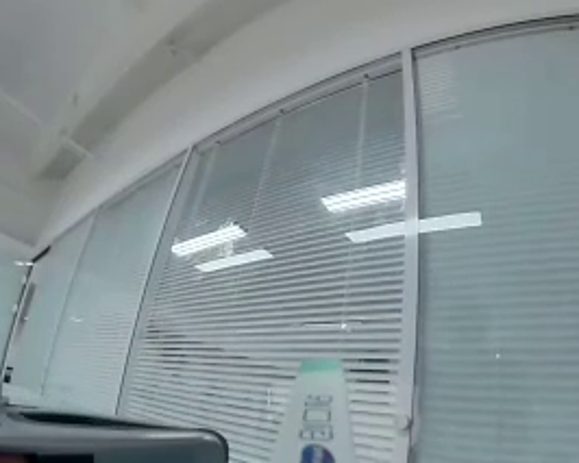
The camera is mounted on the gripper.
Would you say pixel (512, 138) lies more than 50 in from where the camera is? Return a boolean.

False

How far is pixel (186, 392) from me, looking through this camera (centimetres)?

89.6

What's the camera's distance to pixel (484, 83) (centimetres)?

82.9

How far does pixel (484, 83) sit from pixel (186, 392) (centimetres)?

124.3

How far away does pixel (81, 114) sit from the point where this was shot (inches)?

108.0

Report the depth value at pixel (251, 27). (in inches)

81.2

